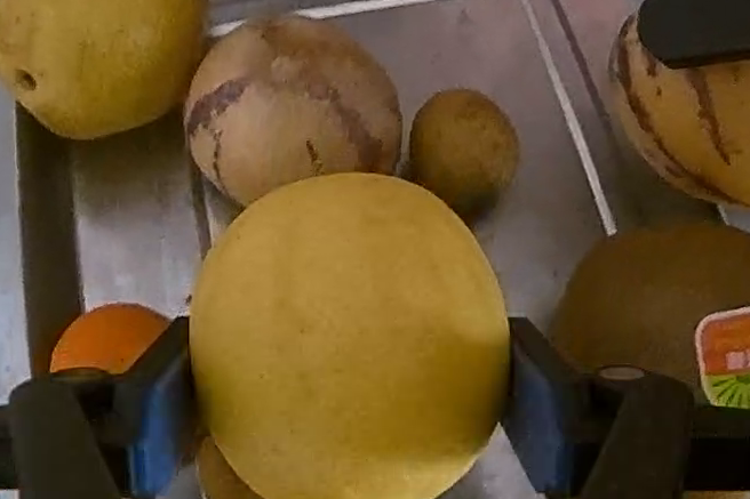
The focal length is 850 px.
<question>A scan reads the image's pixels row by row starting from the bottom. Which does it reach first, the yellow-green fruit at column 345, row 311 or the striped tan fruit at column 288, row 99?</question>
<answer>The yellow-green fruit.</answer>
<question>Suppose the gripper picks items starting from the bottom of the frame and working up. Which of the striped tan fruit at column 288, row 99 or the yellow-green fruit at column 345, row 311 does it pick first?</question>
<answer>The yellow-green fruit.</answer>
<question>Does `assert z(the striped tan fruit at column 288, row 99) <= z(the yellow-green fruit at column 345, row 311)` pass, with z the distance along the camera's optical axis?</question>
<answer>No.</answer>
